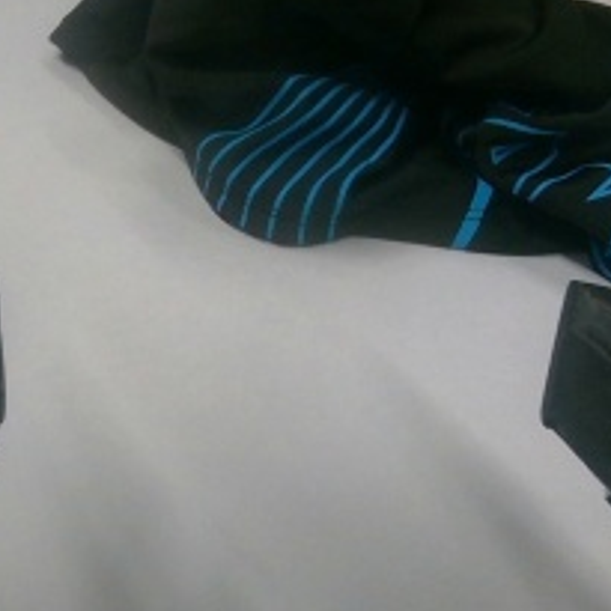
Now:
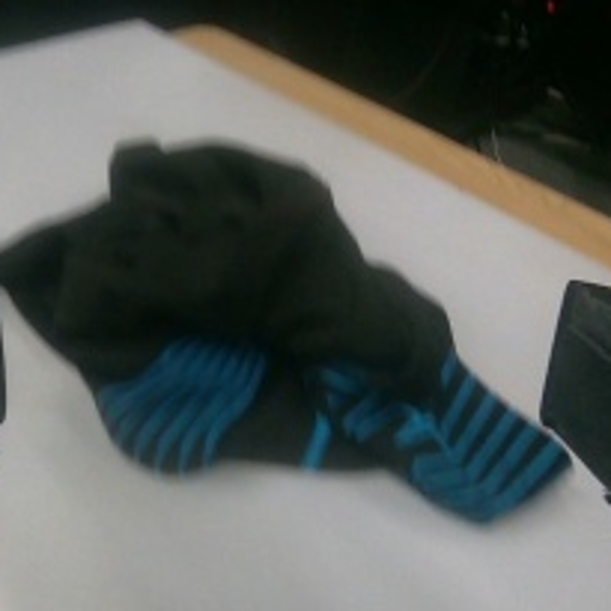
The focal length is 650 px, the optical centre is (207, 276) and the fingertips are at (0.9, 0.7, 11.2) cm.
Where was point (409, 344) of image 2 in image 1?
out of view
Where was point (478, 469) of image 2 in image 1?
out of view
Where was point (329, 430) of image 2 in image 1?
[492, 194]
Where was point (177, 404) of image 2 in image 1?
[301, 150]
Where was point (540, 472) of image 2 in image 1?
out of view
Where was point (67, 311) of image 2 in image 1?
[162, 22]
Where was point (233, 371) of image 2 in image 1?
[372, 115]
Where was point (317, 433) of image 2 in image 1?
[476, 199]
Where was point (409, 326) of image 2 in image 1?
out of view
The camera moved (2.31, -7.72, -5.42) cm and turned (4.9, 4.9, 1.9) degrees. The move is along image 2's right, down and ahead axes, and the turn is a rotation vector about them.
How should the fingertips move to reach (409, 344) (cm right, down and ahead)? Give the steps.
Match in image 1: out of view, so can't triangulate
Depth ≈ 26.8 cm
Right of the camera = (x − centre x) × depth / focal length = (409 − 207) × 26.8 / 650 = 8.3 cm
Down from the camera = (y − centre y) × depth / focal length = (344 − 276) × 26.8 / 650 = 2.8 cm
From the fingertips = (right, down, depth) − fingertips = (8.3, 2.8, 26.8) − (0.9, 0.7, 11.2) = (7.4, 2.1, 15.6) cm
Would closing now pinch that exact spot? no
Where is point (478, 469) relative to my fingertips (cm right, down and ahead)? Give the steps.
Match in image 1: out of view, so can't triangulate
Depth ≈ 26.6 cm
Right of the camera = (x − centre x) × depth / focal length = (478 − 207) × 26.6 / 650 = 11.1 cm
Down from the camera = (y − centre y) × depth / focal length = (469 − 276) × 26.6 / 650 = 7.9 cm
From the fingertips = (right, down, depth) − fingertips = (11.1, 7.9, 26.6) − (0.9, 0.7, 11.2) = (10.2, 7.2, 15.4) cm
Would closing now pinch that exact spot? no
